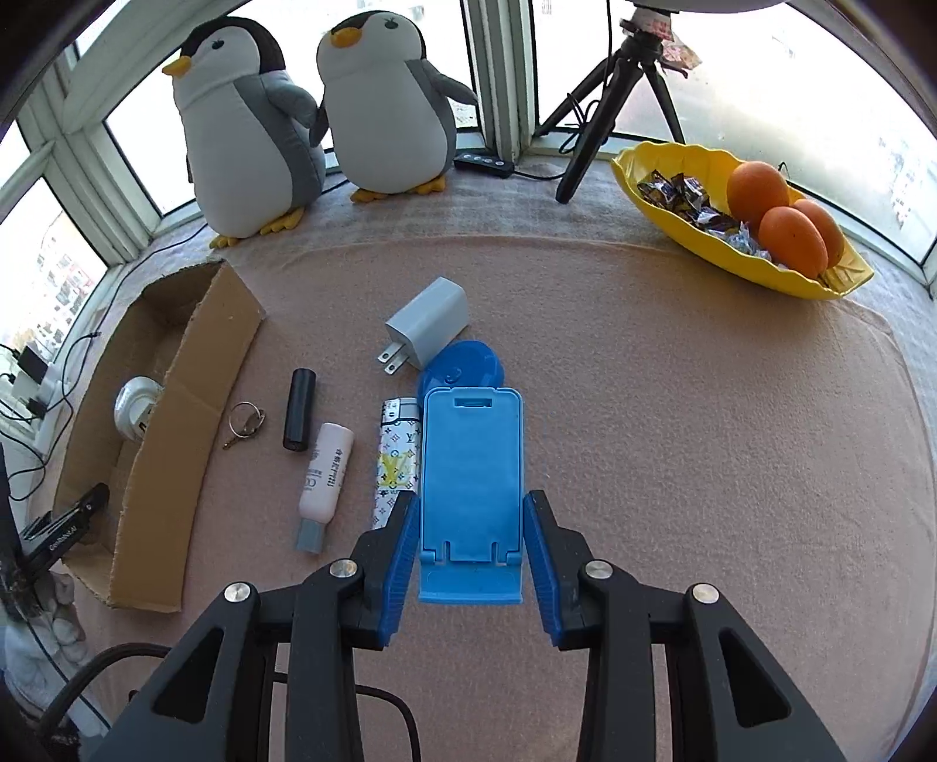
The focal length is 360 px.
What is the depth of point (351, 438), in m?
0.196
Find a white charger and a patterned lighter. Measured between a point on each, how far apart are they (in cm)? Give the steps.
White charger: at (434, 316), depth ≈ 19.8 cm
Patterned lighter: at (398, 451), depth ≈ 18.8 cm
Offset in the image plane ≈ 7.6 cm
Depth offset = 19.8 - 18.8 = 1.0 cm
Distance = sqrt(offset in the image plane^2 + depth offset^2) = sqrt(7.6^2 + 1.0^2) = 7.7 cm
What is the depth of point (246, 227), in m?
0.326
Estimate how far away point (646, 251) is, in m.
0.250
